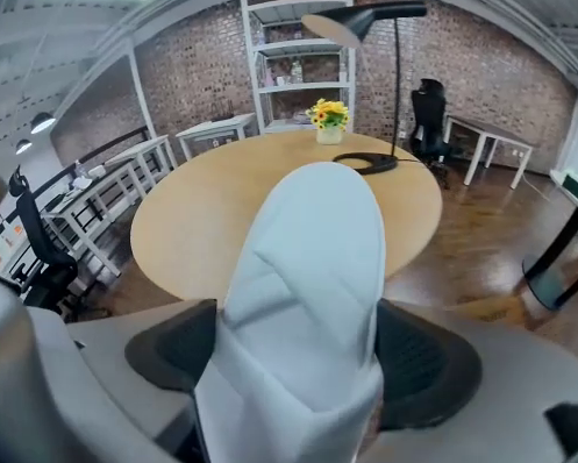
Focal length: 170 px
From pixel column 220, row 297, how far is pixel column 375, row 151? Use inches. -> 26.9 inches
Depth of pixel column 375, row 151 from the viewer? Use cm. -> 59.0 centimetres
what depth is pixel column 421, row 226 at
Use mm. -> 293 millimetres
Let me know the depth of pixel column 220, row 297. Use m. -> 0.245 metres
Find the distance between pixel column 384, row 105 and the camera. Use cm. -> 178.9 centimetres
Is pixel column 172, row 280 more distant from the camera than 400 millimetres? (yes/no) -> no
